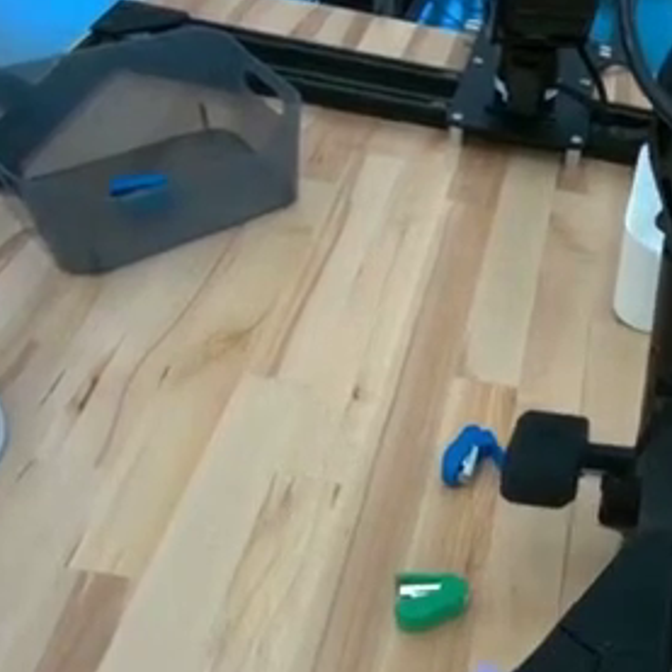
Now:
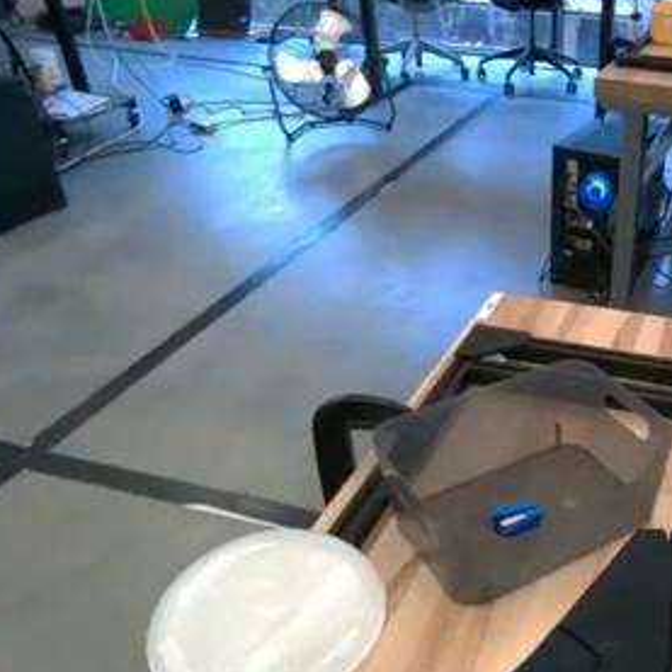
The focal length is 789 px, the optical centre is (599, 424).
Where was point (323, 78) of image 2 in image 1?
out of view
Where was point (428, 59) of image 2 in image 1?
out of view
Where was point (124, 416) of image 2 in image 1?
out of view
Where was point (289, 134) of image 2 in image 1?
out of view
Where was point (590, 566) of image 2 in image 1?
[221, 242]
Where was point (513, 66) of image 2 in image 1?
out of view
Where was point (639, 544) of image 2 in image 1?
on the gripper
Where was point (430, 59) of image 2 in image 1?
out of view
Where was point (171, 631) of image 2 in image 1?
out of view
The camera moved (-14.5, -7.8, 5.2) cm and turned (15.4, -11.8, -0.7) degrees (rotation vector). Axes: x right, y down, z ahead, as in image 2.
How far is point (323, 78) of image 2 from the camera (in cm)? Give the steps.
Match in image 1: out of view, so can't triangulate
Depth ≈ 387.9 cm
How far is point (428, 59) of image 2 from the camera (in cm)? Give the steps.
Match in image 1: out of view, so can't triangulate
Depth ≈ 494.5 cm
